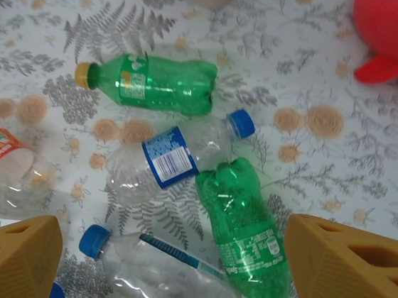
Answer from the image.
**Is the yellow cap at (82, 75) less than 0.49 m away from the gripper tips or not? True or false?**
True.

**How far to the left or right of where the gripper is pointing is the blue label at (178, 157)?**
0.006 m right.

**Is the blue label at (178, 157) beyond where the jaws end up after a 0.4 m advance along their pointing direction? True or false?**
False.

